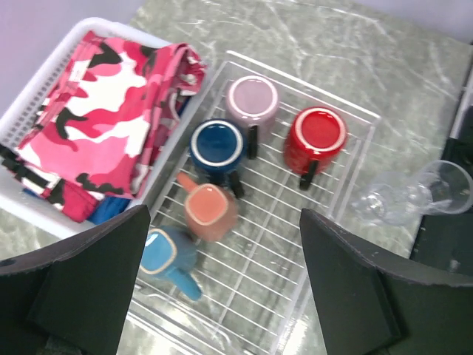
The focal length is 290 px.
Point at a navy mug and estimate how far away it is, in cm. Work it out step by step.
Pixel: (217, 149)
Opposite edges: (191, 156), (242, 159)
Apparent size = √((242 - 191)² + (159 - 156)²) = 51 px
True size ≈ 7.2 cm
Depth = focal length × true size / apparent size = 290 × 7.2 / 51 = 40.9 cm
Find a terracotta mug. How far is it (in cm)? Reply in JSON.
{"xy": [211, 210], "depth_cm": 36.8}
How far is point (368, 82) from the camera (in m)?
0.589
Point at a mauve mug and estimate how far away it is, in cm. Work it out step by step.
Pixel: (252, 97)
Opposite edges: (239, 78), (268, 135)
Apparent size = √((268 - 239)² + (135 - 78)²) = 64 px
True size ≈ 10.1 cm
Depth = focal length × true size / apparent size = 290 × 10.1 / 64 = 45.8 cm
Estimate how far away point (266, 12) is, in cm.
64.0
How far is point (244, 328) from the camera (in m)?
0.464
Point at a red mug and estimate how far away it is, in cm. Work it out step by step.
Pixel: (318, 136)
Opposite edges: (290, 167), (335, 112)
Apparent size = √((335 - 290)² + (167 - 112)²) = 71 px
True size ≈ 11.0 cm
Depth = focal length × true size / apparent size = 290 × 11.0 / 71 = 44.9 cm
